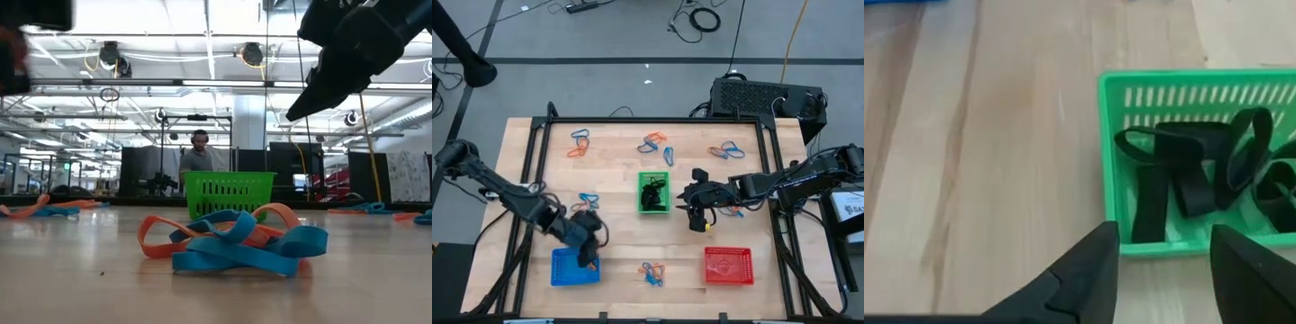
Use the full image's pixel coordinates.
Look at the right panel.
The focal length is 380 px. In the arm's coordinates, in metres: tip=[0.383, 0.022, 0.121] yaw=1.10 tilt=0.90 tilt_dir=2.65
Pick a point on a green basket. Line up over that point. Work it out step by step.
Green basket: pixel (1295, 238)
Going straight down, the gripper lands at: (1146, 317)
Offset right in the image ≈ 0.071 m
Offset up in the image ≈ 0.027 m
Image right, in the arm's axes = (cos(yaw), sin(yaw)) = (cos(1.10), sin(1.10)) = (0.454, 0.891)
Image up, in the arm's axes = (-sin(yaw), cos(yaw)) = (-0.891, 0.454)
Move = offset right × image right + offset up × image up = 0.071 × (0.454, 0.891) + 0.027 × (-0.891, 0.454) = (0.008, 0.076) m
Target = tip + move = (0.383, 0.022) + (0.008, 0.076) = (0.391, 0.098) m
Distance to move = √(0.008² + 0.076²) = 0.076 m
Already lined up (within 0.02 m)? 0.076 ≥ 0.02, so no
